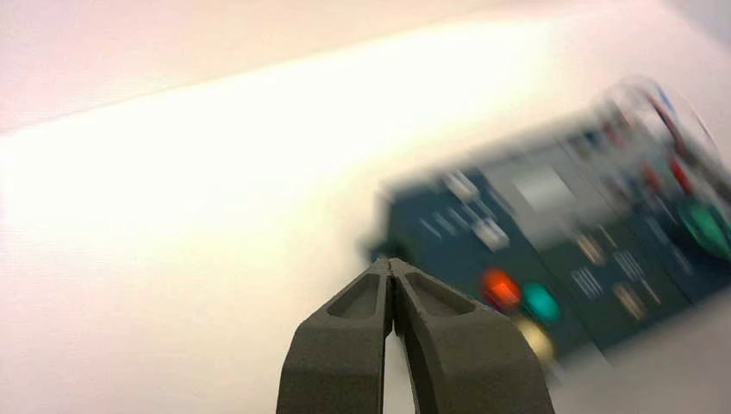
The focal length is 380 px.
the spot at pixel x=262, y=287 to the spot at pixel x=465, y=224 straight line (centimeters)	21.7
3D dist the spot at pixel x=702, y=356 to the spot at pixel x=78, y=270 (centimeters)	65.8
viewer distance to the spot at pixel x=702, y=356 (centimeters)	37.5
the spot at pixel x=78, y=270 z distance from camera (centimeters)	40.0
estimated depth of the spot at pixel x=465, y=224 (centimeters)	34.9
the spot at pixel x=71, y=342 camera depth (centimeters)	36.3
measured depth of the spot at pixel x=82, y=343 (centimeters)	36.2
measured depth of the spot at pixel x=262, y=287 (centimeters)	39.3
